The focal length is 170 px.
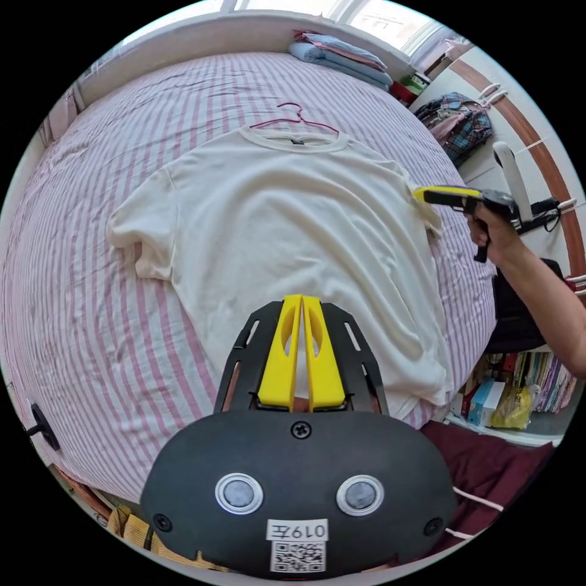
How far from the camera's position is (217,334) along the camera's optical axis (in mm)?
175

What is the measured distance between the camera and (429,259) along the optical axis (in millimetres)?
263

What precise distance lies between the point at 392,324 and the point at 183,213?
1.039 feet

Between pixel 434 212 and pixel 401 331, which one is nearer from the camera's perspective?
pixel 401 331

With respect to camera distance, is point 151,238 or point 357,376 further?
point 151,238

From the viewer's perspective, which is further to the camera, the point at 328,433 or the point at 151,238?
the point at 151,238

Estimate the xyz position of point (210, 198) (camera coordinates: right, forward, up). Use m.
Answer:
(-0.110, 0.186, 0.127)

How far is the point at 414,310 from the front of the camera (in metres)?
0.238

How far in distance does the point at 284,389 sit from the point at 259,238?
17.2 cm

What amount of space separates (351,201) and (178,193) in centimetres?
25.1

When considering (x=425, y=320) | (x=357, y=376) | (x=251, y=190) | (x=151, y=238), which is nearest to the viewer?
(x=357, y=376)

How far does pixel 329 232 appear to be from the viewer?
213 mm

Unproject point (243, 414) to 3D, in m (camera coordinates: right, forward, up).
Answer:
(-0.018, 0.050, -0.041)

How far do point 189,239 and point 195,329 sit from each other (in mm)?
106

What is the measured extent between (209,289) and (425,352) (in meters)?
0.339

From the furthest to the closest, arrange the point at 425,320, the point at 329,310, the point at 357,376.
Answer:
the point at 425,320 → the point at 329,310 → the point at 357,376

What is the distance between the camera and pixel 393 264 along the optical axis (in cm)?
23.5

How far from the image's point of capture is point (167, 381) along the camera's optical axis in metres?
0.157

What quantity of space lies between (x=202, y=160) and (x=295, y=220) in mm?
179

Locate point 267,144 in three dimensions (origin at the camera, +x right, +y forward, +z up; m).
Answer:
(-0.044, 0.209, 0.242)

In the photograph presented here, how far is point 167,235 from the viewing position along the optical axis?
16.3 cm

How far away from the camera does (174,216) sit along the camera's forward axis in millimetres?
173

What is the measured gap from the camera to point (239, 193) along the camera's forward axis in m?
0.194
